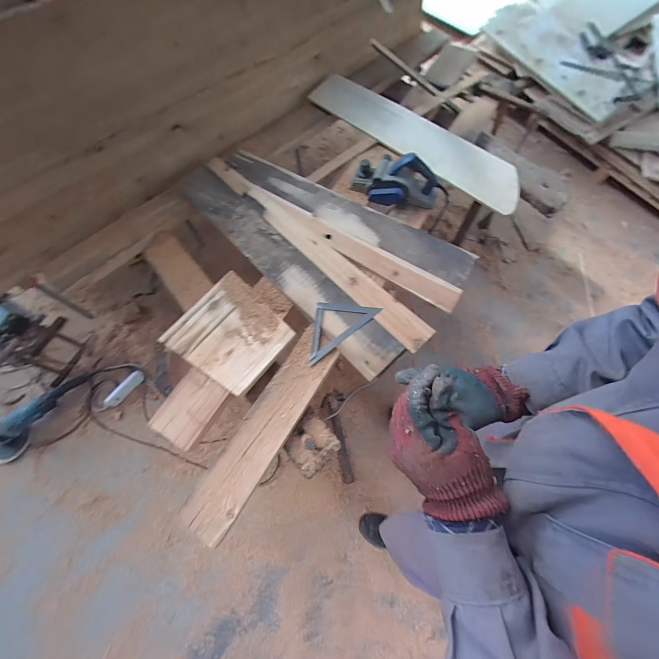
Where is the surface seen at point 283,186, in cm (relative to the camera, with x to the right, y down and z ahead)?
(-17.7, -55.6, 116.9)

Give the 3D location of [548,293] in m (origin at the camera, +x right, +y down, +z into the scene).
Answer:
(1.191, -0.198, 1.637)

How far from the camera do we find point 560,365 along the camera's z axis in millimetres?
397

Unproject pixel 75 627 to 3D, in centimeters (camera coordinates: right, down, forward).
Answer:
(-91.1, 106.6, 107.9)

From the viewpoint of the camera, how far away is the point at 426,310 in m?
1.581

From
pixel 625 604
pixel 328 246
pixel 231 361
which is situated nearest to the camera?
pixel 625 604

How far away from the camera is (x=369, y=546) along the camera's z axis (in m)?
1.214

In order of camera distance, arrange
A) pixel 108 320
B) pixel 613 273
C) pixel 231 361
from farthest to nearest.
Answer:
pixel 613 273, pixel 108 320, pixel 231 361

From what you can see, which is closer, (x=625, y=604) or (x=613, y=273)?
(x=625, y=604)

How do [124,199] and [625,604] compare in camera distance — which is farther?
[124,199]

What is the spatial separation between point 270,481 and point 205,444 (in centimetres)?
32.9

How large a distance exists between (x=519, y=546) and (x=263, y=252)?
3.224 feet

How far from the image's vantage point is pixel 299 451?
88.6 centimetres

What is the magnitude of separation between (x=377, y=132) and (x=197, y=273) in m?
1.011

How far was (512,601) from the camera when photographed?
0.249 m

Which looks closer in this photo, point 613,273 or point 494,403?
point 494,403

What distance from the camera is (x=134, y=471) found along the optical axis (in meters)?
1.297

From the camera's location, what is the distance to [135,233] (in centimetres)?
115.9

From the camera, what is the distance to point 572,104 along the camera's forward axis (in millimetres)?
1823

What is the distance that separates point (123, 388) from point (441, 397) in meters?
1.523

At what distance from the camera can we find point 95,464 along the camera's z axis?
1.290 metres

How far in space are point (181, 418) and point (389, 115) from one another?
150.2 cm

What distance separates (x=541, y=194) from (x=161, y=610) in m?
2.201
